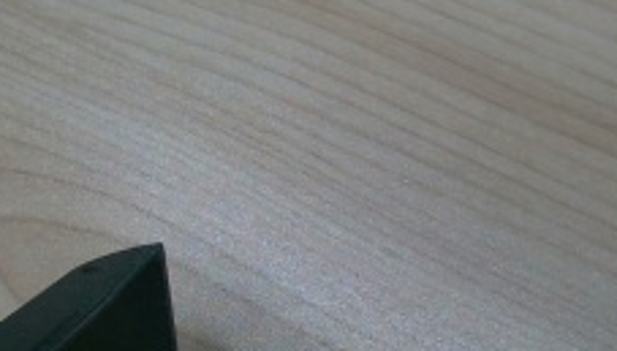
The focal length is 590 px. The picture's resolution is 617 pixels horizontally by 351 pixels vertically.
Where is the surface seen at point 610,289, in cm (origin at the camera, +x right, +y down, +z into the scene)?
(5.2, 2.0, 9.4)

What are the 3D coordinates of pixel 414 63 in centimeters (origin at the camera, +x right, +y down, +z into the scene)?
(2.3, -2.4, 12.6)

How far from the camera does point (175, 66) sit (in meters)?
0.134

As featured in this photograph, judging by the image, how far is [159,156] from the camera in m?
0.122

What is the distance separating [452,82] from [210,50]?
53mm

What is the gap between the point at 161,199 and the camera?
117 millimetres

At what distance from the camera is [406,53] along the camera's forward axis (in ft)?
0.418

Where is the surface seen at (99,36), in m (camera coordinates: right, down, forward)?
(-0.045, -0.030, 0.141)

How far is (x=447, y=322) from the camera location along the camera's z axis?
96mm

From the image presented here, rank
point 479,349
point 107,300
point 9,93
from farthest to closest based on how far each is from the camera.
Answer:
1. point 9,93
2. point 479,349
3. point 107,300

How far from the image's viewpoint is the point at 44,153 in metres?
0.126

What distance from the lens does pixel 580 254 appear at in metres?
0.098

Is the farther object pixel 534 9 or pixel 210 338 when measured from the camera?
pixel 534 9

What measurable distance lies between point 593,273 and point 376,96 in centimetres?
5.5

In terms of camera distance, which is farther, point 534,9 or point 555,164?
point 534,9

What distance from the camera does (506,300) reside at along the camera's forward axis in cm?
9.6

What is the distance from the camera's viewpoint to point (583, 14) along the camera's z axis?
0.126m

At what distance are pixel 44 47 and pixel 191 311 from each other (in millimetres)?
73

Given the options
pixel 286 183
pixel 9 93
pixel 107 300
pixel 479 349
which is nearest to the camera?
pixel 107 300

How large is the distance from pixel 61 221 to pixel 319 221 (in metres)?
0.048

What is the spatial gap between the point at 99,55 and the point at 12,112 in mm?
21

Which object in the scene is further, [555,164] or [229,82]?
[229,82]
